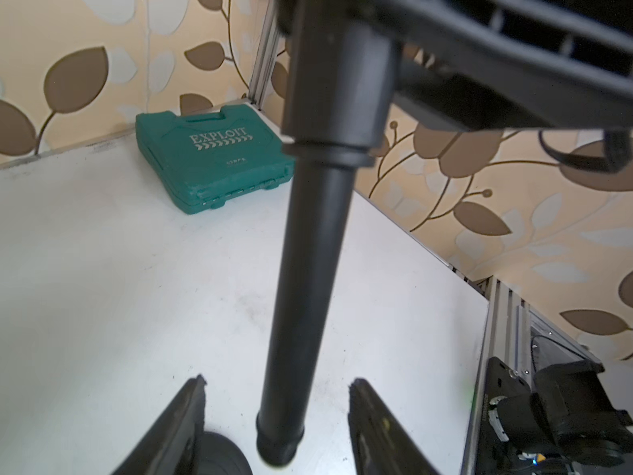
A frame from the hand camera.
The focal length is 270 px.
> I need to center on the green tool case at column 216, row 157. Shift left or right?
Left
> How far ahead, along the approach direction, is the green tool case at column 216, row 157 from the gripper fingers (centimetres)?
About 39.7 centimetres
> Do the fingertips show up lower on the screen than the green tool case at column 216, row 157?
Yes
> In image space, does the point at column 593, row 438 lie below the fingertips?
Yes
